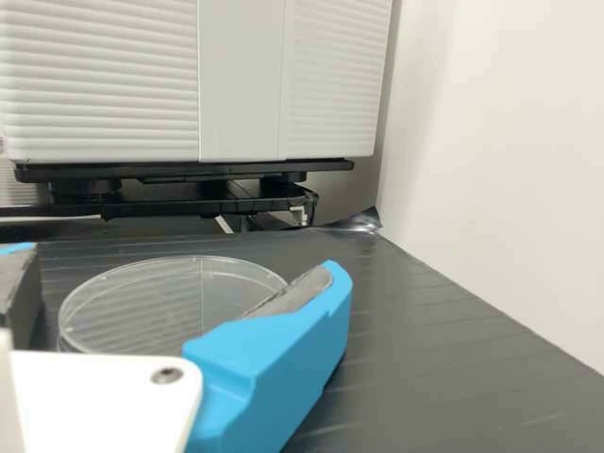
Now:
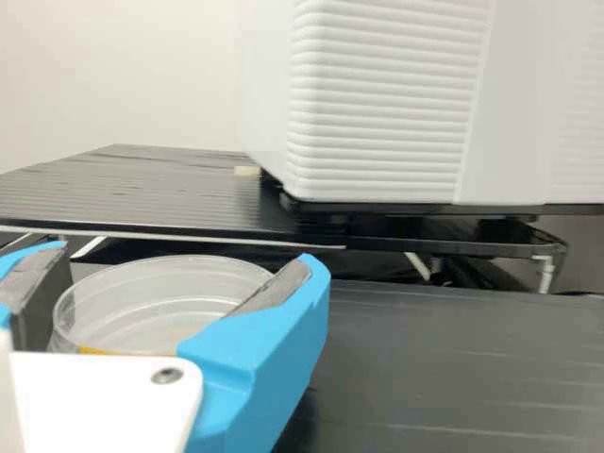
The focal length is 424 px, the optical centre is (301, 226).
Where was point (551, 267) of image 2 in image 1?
[305, 216]
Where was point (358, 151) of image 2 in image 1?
[74, 108]
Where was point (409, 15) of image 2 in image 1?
out of view
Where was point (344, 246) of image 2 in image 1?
[99, 215]
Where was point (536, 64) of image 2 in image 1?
[251, 24]
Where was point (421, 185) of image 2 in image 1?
[157, 143]
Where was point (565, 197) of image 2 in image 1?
[303, 152]
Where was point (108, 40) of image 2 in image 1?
out of view
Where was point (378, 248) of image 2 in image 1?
[141, 214]
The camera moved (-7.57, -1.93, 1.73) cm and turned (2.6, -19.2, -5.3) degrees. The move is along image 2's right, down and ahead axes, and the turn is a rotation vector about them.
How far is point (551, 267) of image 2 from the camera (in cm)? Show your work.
Match in image 1: (305, 216)
Lens distortion: small
Corrected for the turn = (305, 216) rotated by (-2.6, 19.2, 5.3) degrees = (453, 243)
Parallax in x = 453 - 551 = -98 px
Pixels from centre = 453 - 301 = 152 px
Depth = (focal length * move right - pixels from centre * move ahead) / parallax = (424 * (-7.57) - 152 * 1.73) / (-98) = (-3209.68 - 262.96) / (-98) = -3472.64 / (-98) = 35.4 cm
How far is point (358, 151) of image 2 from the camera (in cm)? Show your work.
Match in image 1: (74, 108)
Lens distortion: small
Corrected for the turn = (74, 108) rotated by (-2.6, 19.2, 5.3) degrees = (245, 128)
Parallax in x = 245 - 358 = -113 px
Pixels from centre = 245 - 301 = -56 px
Depth = (focal length * move right - pixels from centre * move ahead) / parallax = (424 * (-7.57) - (-56) * 1.73) / (-113) = (-3209.68 - (-96.88)) / (-113) = -3112.8 / (-113) = 27.5 cm
